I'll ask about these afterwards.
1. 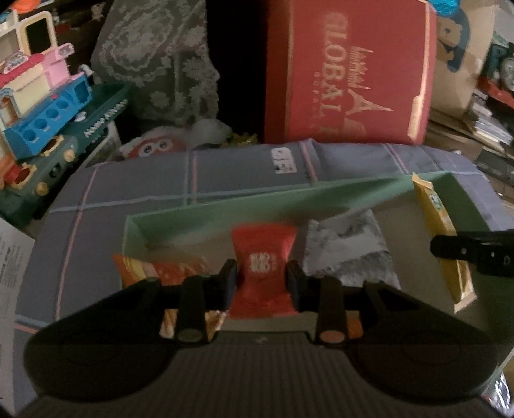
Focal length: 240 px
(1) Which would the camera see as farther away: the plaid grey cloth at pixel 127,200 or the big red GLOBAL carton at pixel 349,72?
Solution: big red GLOBAL carton
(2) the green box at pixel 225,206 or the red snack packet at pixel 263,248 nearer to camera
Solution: red snack packet
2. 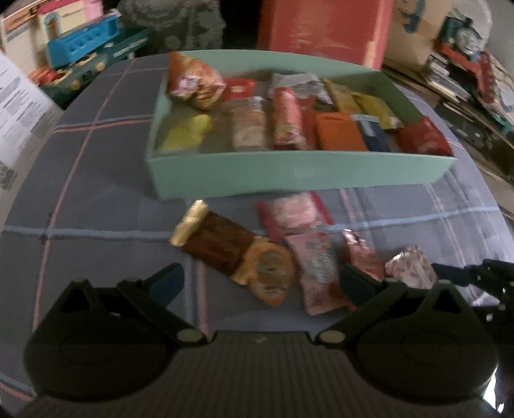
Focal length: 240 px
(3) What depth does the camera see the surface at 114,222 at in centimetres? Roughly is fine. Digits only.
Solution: 20
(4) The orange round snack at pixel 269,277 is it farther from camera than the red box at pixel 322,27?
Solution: No
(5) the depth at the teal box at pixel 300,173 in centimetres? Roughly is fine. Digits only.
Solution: 22
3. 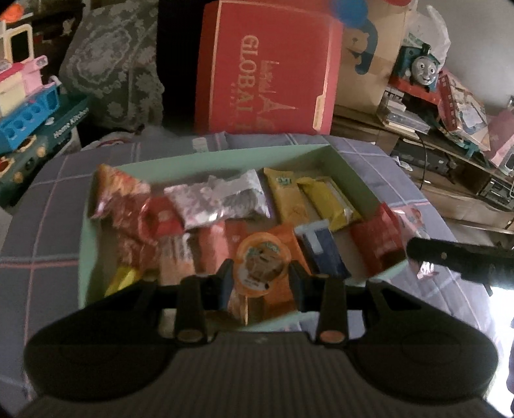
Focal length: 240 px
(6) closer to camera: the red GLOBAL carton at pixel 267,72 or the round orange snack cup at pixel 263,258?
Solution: round orange snack cup
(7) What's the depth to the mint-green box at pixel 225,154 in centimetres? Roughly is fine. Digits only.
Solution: 34
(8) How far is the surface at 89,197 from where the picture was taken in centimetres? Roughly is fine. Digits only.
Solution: 24
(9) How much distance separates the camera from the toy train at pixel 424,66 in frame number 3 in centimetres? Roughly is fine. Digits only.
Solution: 50
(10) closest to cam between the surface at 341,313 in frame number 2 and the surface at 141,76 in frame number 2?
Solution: surface at 341,313 in frame number 2
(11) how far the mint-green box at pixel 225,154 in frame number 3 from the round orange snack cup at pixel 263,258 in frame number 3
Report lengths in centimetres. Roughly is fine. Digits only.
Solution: 22
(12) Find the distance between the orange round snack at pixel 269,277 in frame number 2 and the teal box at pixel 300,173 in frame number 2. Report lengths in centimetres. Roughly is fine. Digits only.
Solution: 10
